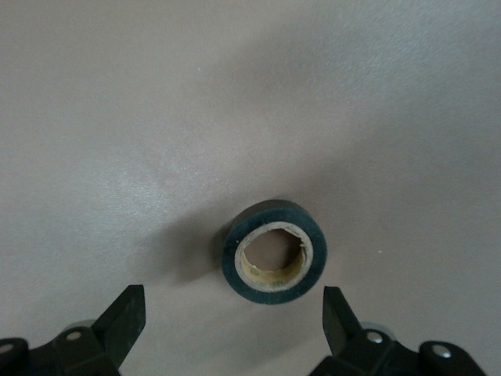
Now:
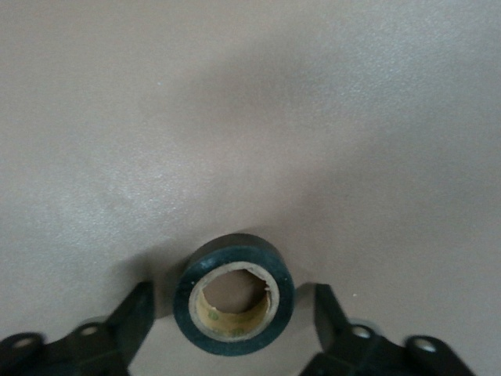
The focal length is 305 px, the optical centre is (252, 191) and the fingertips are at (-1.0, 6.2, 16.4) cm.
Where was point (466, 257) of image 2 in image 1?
[485, 214]
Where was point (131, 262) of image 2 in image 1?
[182, 227]
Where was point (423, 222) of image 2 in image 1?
[443, 183]
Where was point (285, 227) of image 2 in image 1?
[315, 192]
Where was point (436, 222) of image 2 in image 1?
[455, 183]
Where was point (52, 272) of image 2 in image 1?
[114, 239]
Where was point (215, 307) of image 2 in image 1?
[255, 265]
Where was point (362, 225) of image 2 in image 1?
[385, 188]
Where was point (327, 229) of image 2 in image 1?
[353, 193]
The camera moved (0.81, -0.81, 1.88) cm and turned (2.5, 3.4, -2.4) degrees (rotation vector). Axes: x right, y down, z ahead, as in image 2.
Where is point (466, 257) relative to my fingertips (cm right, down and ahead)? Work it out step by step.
Match in image 1: (485, 214)
Lens distortion: small
Without the rotation = (485, 214) rotated by (-2.5, -3.4, 2.4) degrees = (457, 235)
Parallax in y = 235 − 257 = -22 px
Pixels from centre = 235 − 191 = 44 px
Depth = (focal length × move down − pixels from centre × move ahead) / parallax = (305 × (-0.81) − 44 × 1.88) / (-22) = (-247.05 − 82.72) / (-22) = -329.77 / (-22) = 15.0 cm
Right of the camera ≈ 10.7 cm
Down from the camera ≈ 3.3 cm
From the fingertips = (right, down, depth) − fingertips = (10.7, 3.3, 15.0) − (-1.0, 6.2, 16.4) = (11.7, -2.9, -1.4) cm
Between the fingers? no
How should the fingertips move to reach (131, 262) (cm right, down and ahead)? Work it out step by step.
Match in image 1: (182, 227)
Lens distortion: small
Without the rotation = (182, 227) rotated by (-2.5, -3.4, 2.4) degrees = (160, 238)
Parallax in x = 160 − 131 = 29 px
Pixels from centre = 160 − 252 = -92 px
Depth = (focal length × move right − pixels from centre × move ahead) / parallax = (305 × 0.81 − (-92) × 1.88) / 29 = (247.05 − (-172.96)) / 29 = 420.01 / 29 = 14.5 cm
Right of the camera = (x − centre x) × depth / focal length = (131 − 252) × 14.5 / 305 = -5.8 cm
Down from the camera = (y − centre y) × depth / focal length = (262 − 191) × 14.5 / 305 = 3.4 cm
From the fingertips = (right, down, depth) − fingertips = (-5.8, 3.4, 14.5) − (-1.0, 6.2, 16.4) = (-4.8, -2.8, -1.9) cm
Between the fingers? no
